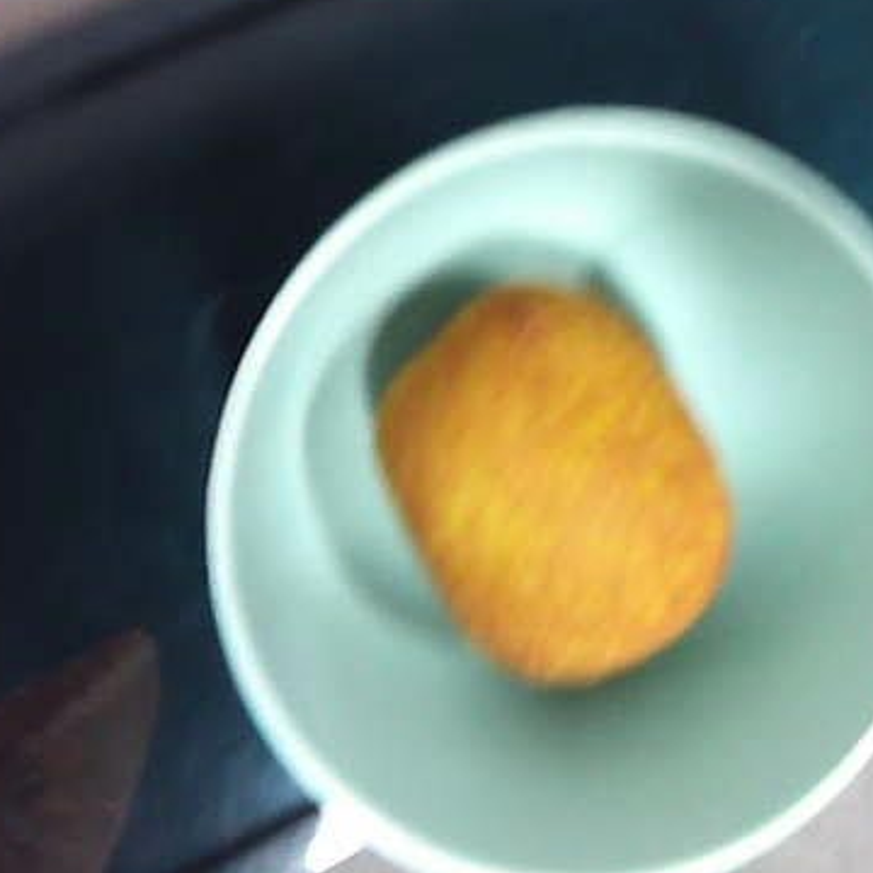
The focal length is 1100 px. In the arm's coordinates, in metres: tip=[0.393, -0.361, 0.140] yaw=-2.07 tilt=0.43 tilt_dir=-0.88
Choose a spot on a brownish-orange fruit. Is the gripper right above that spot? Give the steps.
Brownish-orange fruit: at (544, 457)
Going straight down, the gripper lands at: (510, 582)
Gap right in the image ≈ 0.006 m
Gap up in the image ≈ 0.021 m
Image right, in the arm's axes = (cos(yaw), sin(yaw)) = (cos(-2.07), sin(-2.07)) = (-0.479, -0.878)
Image up, in the arm's axes = (-sin(yaw), cos(yaw)) = (0.878, -0.479)
Move = gap right × image right + gap up × image up = 0.006 × (-0.479, -0.878) + 0.021 × (0.878, -0.479) = (0.016, -0.015) m
New position = tip + move = (0.393, -0.361) + (0.016, -0.015) = (0.409, -0.376) m
Distance to move = √(0.016² + (-0.015)²) = 0.022 m
Lined up (within 0.02 m)? 0.022 ≥ 0.02, so no
